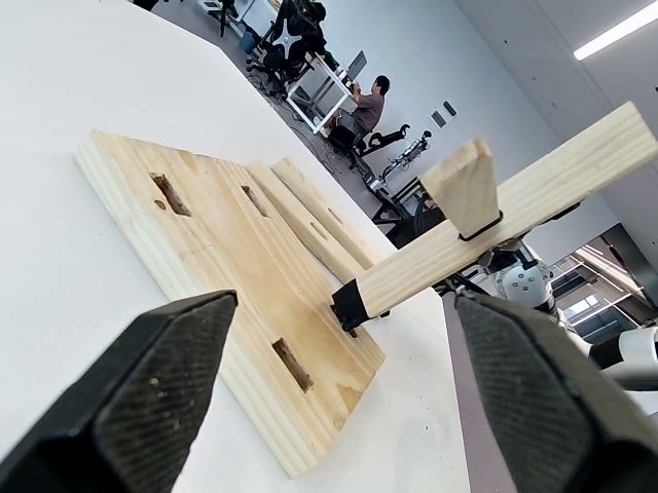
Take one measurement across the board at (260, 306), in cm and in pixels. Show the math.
Actual span ≈ 23.7 cm
Edge pixels: (146, 142), (342, 425)
Span in pixels = √((342 − 146)² + (425 − 142)²) = 344 px
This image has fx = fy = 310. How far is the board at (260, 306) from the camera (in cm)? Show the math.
Distance = focal length × actual span ÷ span in pixels = 310 × 23.7 ÷ 344 = 21.4 cm
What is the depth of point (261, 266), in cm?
23.6
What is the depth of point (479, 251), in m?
0.230
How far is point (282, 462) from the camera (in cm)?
17.2
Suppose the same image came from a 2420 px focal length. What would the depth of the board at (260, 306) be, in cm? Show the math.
Distance = focal length × actual span ÷ span in pixels = 2420 × 23.7 ÷ 344 = 166.7 cm
